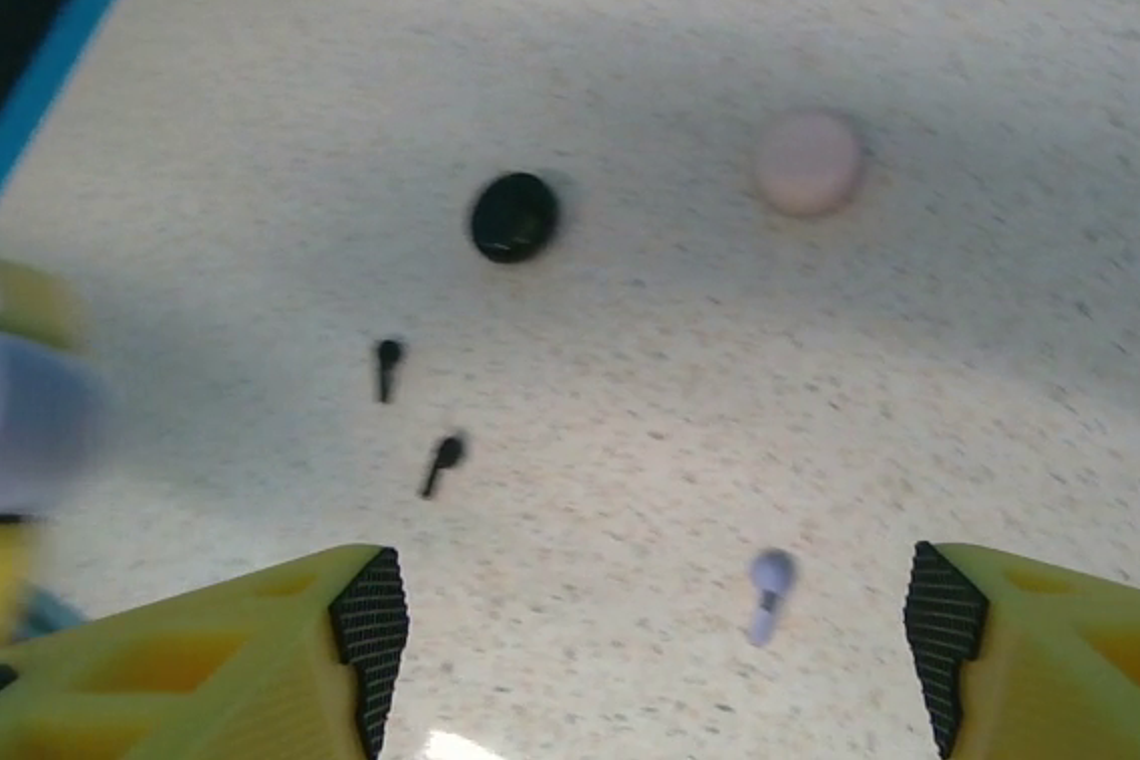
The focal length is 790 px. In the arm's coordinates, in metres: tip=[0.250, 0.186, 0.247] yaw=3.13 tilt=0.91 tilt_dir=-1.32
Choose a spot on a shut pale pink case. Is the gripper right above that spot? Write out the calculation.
Shut pale pink case: at (809, 163)
Spot straight below the gripper: (849, 612)
Gap right in the image: about 0.005 m, after correcting for the viewing angle (in raw pixels, the point is left of the landing spot)
Gap up in the image: about 0.186 m
Image right, in the arm's axes = (cos(yaw), sin(yaw)) = (cos(3.13), sin(3.13)) = (-1.000, 0.012)
Image up, in the arm's axes = (-sin(yaw), cos(yaw)) = (-0.012, -1.000)
Move = gap right * image right + gap up * image up = 0.005 * (-1.000, 0.012) + 0.186 * (-0.012, -1.000) = (-0.007, -0.186) m
New position = tip + move = (0.250, 0.186) + (-0.007, -0.186) = (0.243, 0.000) m
Length of the move = sqrt((-0.007)^2 + (-0.186)^2) = 0.186 m
Lined up (within 0.02 m)? 0.186 >= 0.02, so no
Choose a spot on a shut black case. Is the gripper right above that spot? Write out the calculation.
Shut black case: at (515, 216)
Spot straight below the gripper: (849, 612)
Gap right in the image: about -0.141 m
Gap up in the image: about 0.185 m
Image right, in the arm's axes = (cos(yaw), sin(yaw)) = (cos(3.13), sin(3.13)) = (-1.000, 0.012)
Image up, in the arm's axes = (-sin(yaw), cos(yaw)) = (-0.012, -1.000)
Move = gap right * image right + gap up * image up = -0.141 * (-1.000, 0.012) + 0.185 * (-0.012, -1.000) = (0.139, -0.187) m
New position = tip + move = (0.250, 0.186) + (0.139, -0.187) = (0.389, -0.001) m
Length of the move = sqrt(0.139^2 + (-0.187)^2) = 0.233 m
Lined up (within 0.02 m)? 0.233 >= 0.02, so no
